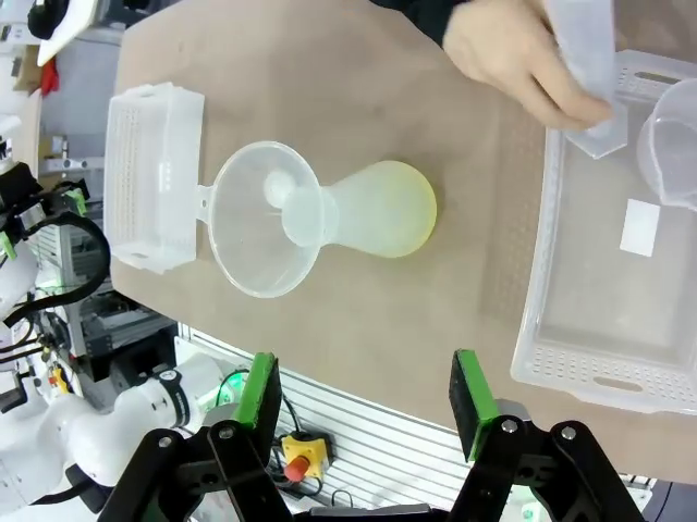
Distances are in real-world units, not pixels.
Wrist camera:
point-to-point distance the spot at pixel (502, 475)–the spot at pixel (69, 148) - 369cm
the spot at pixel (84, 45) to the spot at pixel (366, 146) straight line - 351cm
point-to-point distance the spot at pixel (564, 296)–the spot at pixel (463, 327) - 12cm
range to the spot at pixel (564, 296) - 36cm
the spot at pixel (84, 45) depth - 244cm
